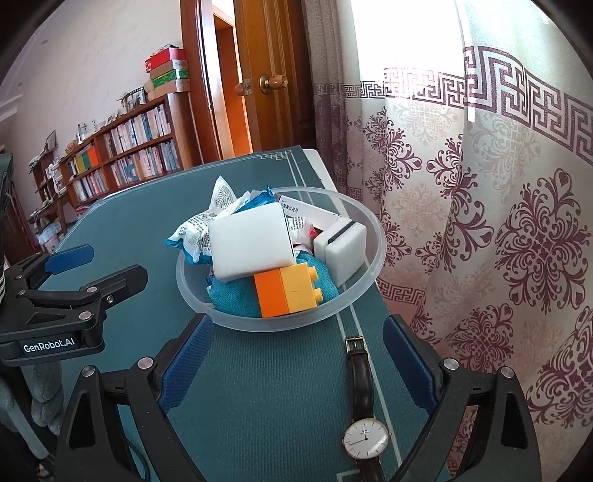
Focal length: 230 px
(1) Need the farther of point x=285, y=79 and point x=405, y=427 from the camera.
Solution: point x=285, y=79
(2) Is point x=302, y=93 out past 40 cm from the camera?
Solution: yes
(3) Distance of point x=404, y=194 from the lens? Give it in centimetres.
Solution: 32.3
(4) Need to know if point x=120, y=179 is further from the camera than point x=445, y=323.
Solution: yes
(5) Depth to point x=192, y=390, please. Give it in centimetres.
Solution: 14.6
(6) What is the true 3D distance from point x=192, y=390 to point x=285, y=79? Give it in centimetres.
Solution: 77.8
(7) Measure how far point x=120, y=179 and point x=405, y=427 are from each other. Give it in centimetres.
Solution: 203.4
